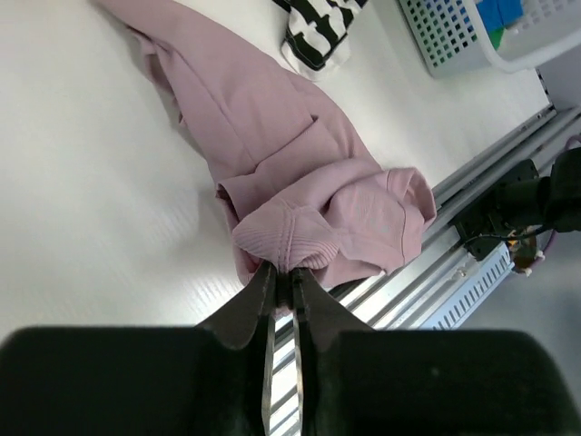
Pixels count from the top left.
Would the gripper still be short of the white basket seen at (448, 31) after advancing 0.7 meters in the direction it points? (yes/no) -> no
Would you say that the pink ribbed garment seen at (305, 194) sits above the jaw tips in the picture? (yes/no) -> yes
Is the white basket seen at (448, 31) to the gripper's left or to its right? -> right
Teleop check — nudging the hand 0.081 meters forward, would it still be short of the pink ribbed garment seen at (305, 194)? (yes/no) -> yes
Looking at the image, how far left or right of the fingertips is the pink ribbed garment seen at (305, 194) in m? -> right 0.012 meters
